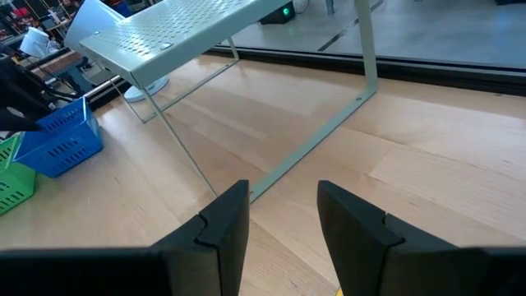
Question: In this image, how far are the gripper's fingertips from the blue basket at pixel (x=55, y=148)?
Answer: 44.1 cm

